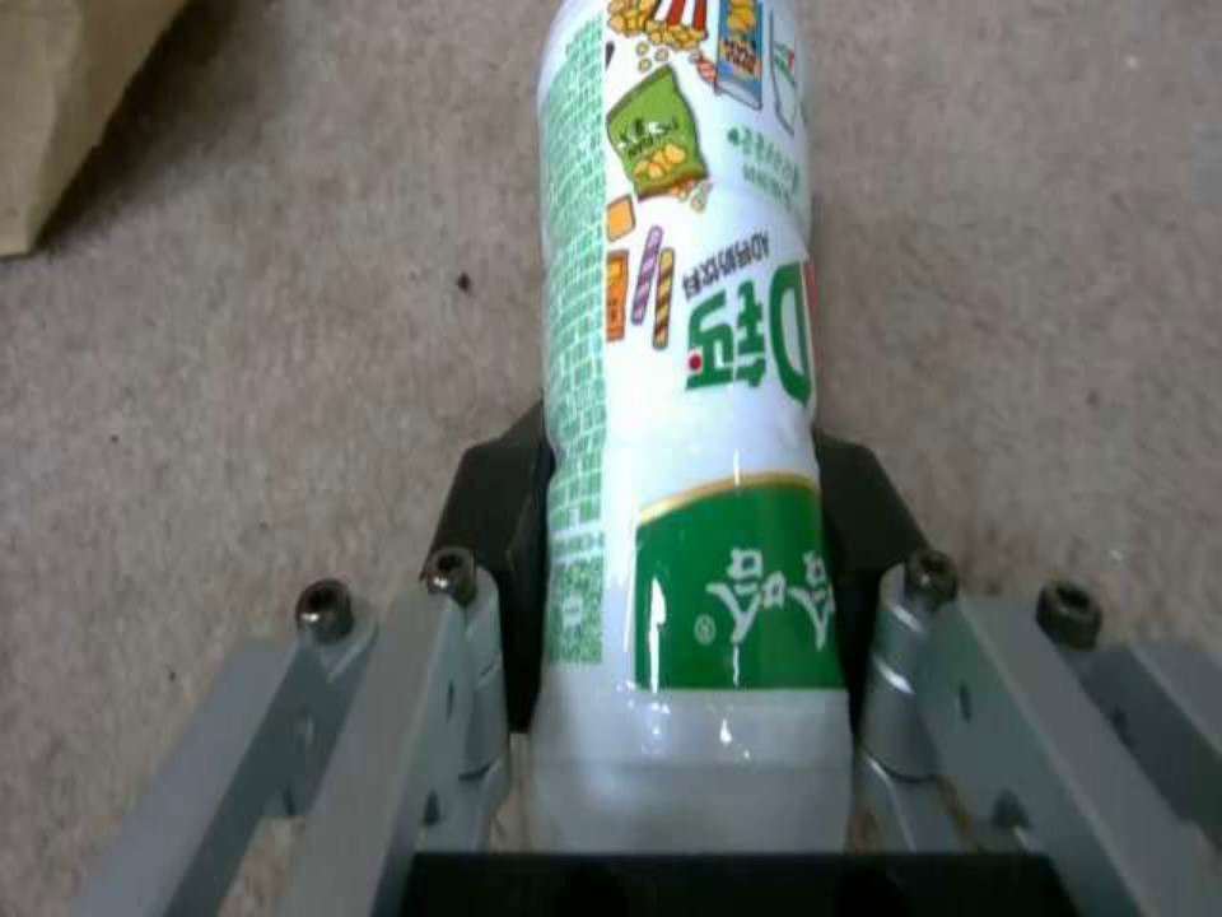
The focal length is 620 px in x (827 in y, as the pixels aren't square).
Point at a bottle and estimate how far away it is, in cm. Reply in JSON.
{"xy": [689, 317], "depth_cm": 9.5}
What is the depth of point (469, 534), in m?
0.094
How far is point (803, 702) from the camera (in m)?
0.085
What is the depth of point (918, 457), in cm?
13.2
